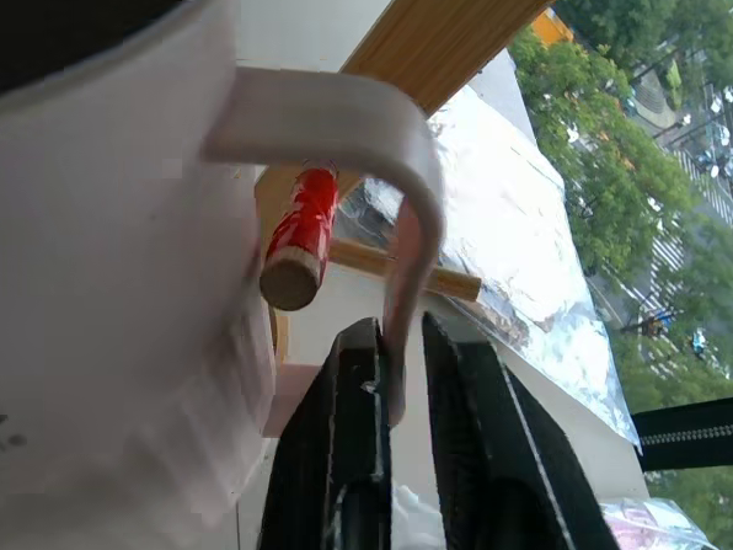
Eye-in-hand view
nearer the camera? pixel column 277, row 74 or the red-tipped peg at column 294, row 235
pixel column 277, row 74

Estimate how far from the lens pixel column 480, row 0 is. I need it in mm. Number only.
110

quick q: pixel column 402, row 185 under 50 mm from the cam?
No

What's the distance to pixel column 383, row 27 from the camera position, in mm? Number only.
114

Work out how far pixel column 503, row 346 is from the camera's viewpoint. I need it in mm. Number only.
378

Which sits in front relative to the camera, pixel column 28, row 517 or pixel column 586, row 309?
pixel column 28, row 517

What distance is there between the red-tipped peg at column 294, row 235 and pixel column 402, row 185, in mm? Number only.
33

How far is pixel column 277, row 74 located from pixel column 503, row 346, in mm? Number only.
346

